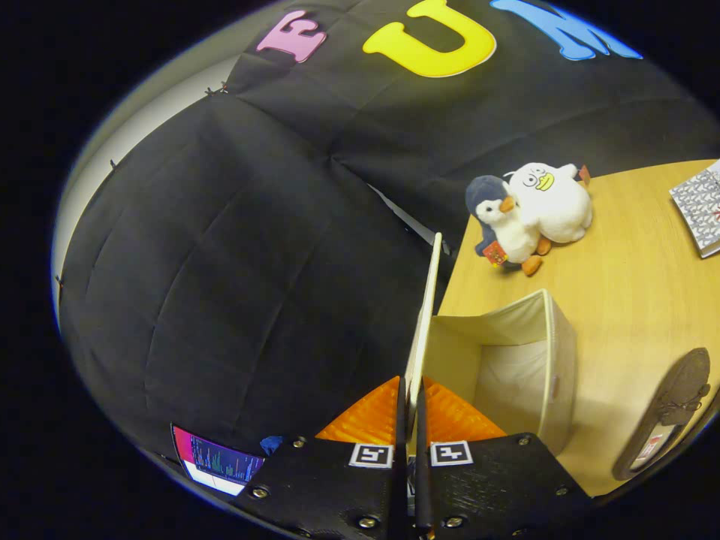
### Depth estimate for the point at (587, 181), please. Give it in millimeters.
Roughly 323 mm.

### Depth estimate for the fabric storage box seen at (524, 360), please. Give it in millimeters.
Roughly 326 mm.

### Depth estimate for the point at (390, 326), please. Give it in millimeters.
Roughly 961 mm.

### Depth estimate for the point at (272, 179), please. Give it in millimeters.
Roughly 797 mm.

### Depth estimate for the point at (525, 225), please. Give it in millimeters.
Roughly 385 mm.

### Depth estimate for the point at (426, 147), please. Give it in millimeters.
Roughly 688 mm.

